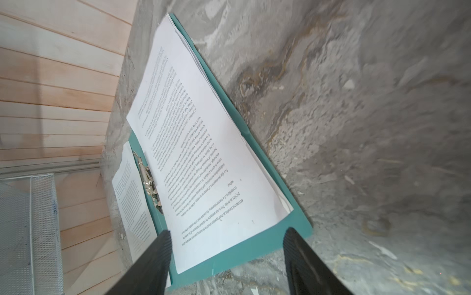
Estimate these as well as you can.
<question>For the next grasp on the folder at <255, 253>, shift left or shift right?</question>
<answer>right</answer>
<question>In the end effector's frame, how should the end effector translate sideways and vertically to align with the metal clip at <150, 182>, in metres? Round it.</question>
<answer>left by 0.14 m, down by 0.12 m</answer>
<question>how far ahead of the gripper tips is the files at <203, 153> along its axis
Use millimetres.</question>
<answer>118 mm</answer>
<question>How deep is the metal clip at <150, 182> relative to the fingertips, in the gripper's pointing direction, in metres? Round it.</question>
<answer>0.20 m</answer>
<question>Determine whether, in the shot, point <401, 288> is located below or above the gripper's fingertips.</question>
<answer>below</answer>
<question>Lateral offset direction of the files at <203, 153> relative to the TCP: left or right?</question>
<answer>left</answer>
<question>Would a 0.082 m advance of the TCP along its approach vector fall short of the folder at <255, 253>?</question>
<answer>no</answer>
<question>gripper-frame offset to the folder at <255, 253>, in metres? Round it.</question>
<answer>right by 0.03 m, down by 0.07 m, forward by 0.04 m</answer>
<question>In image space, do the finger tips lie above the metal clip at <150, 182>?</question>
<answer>no</answer>
